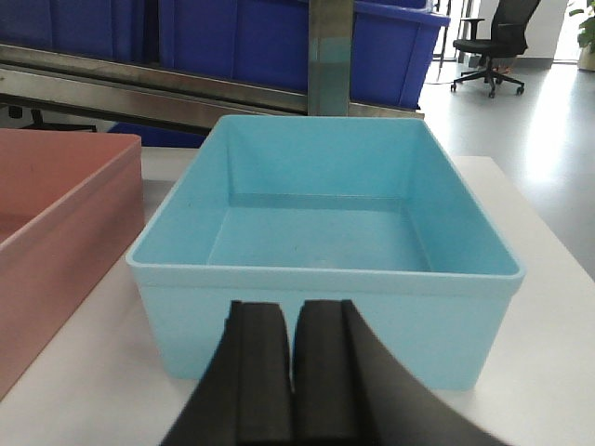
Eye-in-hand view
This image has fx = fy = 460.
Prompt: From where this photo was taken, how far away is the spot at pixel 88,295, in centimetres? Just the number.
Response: 41.8

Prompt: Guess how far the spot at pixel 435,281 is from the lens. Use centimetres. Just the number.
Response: 27.8

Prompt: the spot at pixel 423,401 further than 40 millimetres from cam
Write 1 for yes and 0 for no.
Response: 1

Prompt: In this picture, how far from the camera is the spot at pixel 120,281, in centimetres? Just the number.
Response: 43.7

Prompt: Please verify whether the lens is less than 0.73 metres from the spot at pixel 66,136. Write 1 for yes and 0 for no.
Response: 1

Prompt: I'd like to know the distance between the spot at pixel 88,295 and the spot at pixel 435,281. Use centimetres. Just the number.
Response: 30.7

